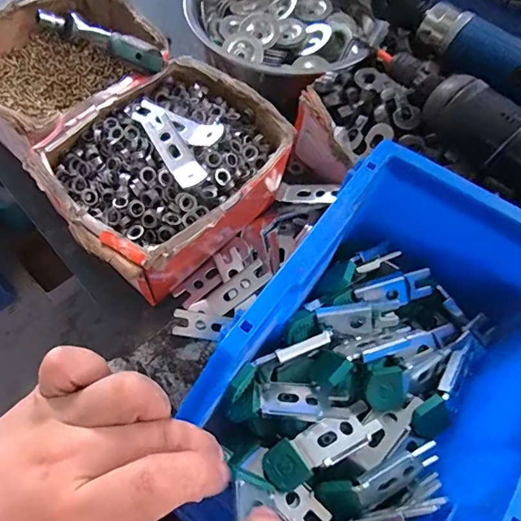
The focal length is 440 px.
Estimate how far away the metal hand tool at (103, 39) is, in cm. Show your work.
Opposite edges: (37, 10), (164, 65)
True size across the line of sight ≈ 12.2 cm
Size in the image = √((164 − 37)² + (65 − 10)²) = 138 px
Depth = focal length × true size ÷ size in the image = 440 × 12.2 ÷ 138 = 38.9 cm
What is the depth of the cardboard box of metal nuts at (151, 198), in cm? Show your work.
Opposite edges: (77, 243), (254, 90)
True size across the line of sight ≈ 18.5 cm
Size in the image = √((254 − 77)² + (243 − 90)²) = 234 px
Depth = focal length × true size ÷ size in the image = 440 × 18.5 ÷ 234 = 34.8 cm
